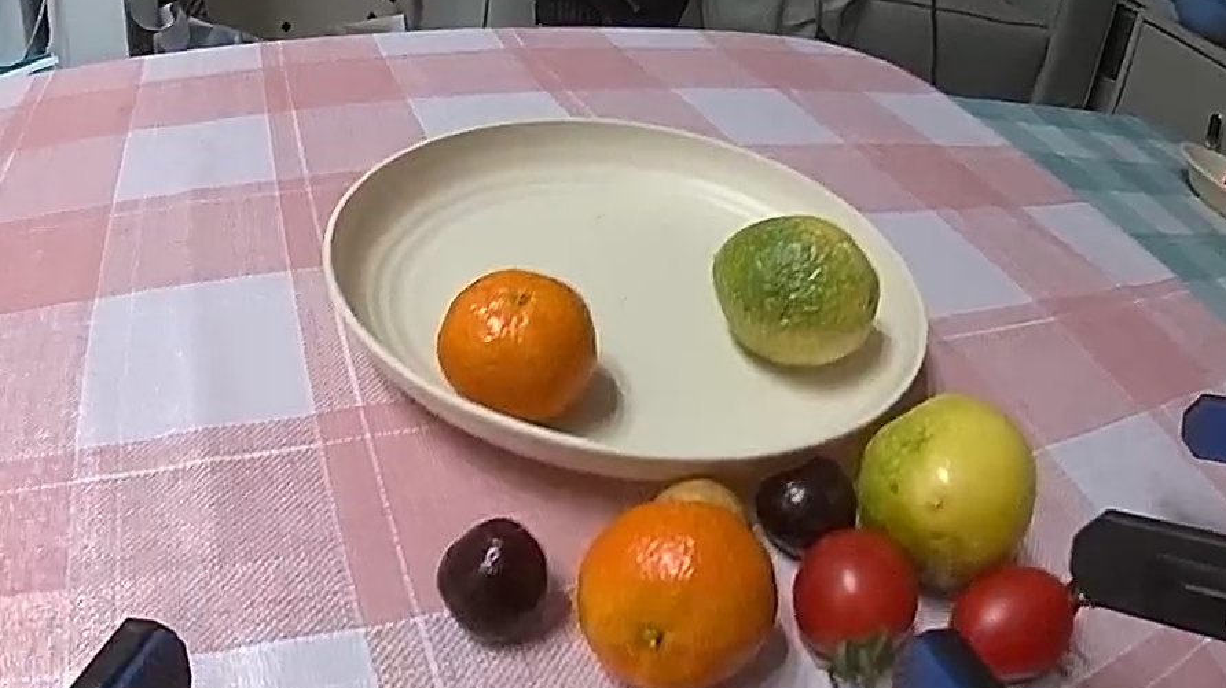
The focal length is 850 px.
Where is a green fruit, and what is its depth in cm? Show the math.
Pixel: (793, 280)
Opposite edges: (795, 216), (795, 365)
Span in pixels = 365 − 216 = 149 px
True span ≈ 5.3 cm
Depth = focal length × true span / span in pixels = 850 × 5.3 / 149 = 30.2 cm
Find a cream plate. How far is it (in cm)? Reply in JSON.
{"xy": [626, 213], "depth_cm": 38.2}
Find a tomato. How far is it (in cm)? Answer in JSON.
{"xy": [1015, 615], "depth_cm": 18.6}
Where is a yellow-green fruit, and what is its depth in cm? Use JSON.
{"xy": [946, 479], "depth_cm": 21.1}
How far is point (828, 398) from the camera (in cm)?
29.4
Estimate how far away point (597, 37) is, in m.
0.55
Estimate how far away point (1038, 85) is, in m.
1.82
